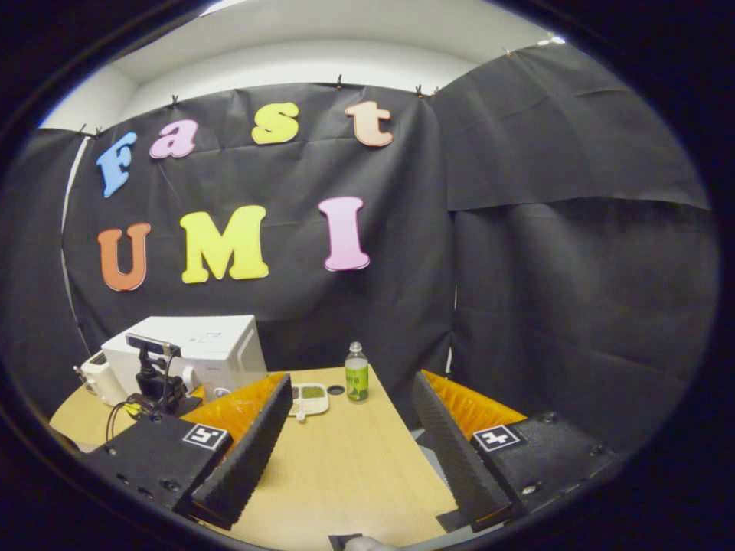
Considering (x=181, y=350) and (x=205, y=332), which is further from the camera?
(x=205, y=332)

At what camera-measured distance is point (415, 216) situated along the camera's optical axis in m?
0.96

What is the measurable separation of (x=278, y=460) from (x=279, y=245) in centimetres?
79.3

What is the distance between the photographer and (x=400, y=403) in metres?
1.06

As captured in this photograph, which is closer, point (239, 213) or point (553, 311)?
point (553, 311)

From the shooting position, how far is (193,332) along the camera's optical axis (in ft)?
1.78

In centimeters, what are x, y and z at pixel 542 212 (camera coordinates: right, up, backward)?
(52.5, 21.4, -57.2)

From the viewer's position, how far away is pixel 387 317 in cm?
98.7

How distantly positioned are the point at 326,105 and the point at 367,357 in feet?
4.19

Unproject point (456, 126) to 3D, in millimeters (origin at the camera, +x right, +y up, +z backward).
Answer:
(400, 724, -823)

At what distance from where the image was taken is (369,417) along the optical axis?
535 mm

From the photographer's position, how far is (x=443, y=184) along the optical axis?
37.47 inches

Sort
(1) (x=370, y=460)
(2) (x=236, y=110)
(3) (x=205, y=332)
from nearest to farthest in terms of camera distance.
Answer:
(1) (x=370, y=460) → (3) (x=205, y=332) → (2) (x=236, y=110)

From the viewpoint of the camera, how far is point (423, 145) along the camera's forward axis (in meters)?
0.94

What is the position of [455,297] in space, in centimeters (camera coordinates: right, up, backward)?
(38.5, -10.6, -102.4)

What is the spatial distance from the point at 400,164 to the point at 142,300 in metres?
1.28

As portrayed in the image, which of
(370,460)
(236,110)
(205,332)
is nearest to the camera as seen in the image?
(370,460)

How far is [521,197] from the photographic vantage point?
636 mm

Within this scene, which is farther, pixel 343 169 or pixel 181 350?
pixel 343 169

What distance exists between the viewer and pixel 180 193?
718 mm

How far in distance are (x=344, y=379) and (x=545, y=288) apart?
2.356 feet

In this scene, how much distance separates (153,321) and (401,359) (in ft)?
3.36

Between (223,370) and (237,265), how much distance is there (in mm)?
533
